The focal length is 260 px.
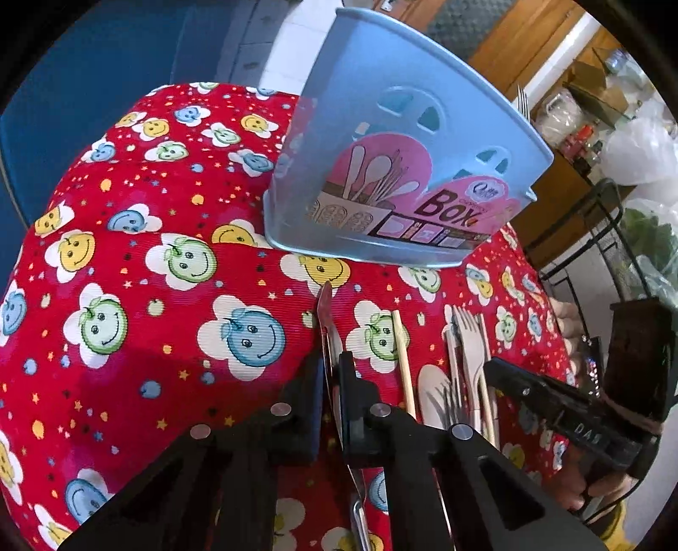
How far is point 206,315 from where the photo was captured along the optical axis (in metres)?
0.107

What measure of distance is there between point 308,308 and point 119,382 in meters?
0.098

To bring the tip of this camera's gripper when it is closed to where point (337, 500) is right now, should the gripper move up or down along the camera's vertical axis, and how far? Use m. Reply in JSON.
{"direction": "down", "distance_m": 0.061}

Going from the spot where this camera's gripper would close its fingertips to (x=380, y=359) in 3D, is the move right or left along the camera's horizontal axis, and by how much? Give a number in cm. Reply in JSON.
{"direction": "right", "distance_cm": 2.6}

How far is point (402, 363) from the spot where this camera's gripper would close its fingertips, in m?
0.040

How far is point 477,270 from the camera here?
0.809ft

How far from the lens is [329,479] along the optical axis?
3.78 inches

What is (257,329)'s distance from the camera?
0.372ft

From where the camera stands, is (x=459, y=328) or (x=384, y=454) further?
(x=459, y=328)

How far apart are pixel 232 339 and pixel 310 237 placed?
0.250 feet

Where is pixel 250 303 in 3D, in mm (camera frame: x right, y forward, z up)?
(-39, 119, -6)

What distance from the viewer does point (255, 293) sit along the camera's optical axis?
0.403 ft

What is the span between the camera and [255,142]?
0.205 metres

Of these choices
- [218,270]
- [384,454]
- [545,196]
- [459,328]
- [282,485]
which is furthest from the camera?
[545,196]

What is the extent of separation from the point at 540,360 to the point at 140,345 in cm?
33.0

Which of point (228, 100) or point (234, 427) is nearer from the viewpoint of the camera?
point (234, 427)

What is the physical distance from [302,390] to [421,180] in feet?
0.365

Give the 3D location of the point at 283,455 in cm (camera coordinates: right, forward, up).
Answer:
(-1.5, 6.4, -4.8)

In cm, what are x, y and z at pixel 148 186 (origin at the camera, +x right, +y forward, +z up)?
(-12.8, 13.7, 7.2)

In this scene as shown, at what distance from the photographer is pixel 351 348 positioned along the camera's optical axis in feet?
0.430

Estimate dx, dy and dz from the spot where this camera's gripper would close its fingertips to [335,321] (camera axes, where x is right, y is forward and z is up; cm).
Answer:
(0.1, 0.1, 1.9)

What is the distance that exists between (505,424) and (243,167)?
28.7 centimetres

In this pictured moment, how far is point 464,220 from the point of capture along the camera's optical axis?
157 mm

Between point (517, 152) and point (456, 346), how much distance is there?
130 mm

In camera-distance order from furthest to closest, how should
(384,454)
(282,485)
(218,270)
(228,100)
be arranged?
(228,100) → (218,270) → (282,485) → (384,454)

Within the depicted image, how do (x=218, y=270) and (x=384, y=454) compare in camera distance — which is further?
(x=218, y=270)

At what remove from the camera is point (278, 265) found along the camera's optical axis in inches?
5.29
